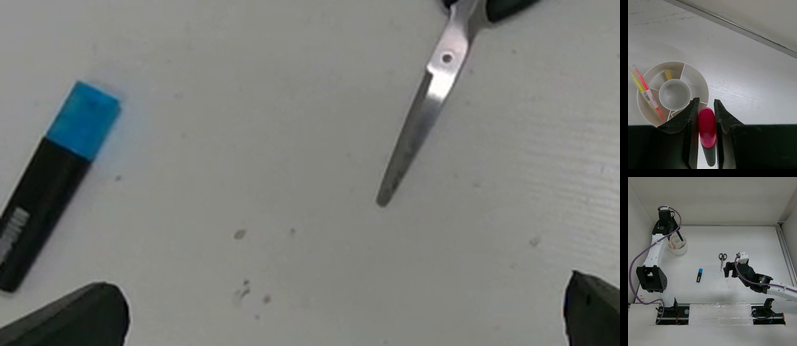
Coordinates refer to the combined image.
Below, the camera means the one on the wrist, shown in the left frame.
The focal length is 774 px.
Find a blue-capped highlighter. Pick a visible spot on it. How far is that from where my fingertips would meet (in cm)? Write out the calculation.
Where the fingertips would meet: pixel (343, 297), depth ≈ 14.9 cm
Blue-capped highlighter: pixel (49, 185), depth ≈ 35.9 cm
Ahead = object depth − fingertip depth = 35.9 − 14.9 = 21.0 cm
Right of the fingertips ≈ -14.5 cm
Down from the fingertips ≈ -2.5 cm
Straight-line distance = √(ahead² + right² + down²) = √(21.0² + (-14.5)² + (-2.5)²) = 25.6 cm
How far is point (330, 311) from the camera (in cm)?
32.9
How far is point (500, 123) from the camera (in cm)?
33.5
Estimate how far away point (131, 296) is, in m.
0.35
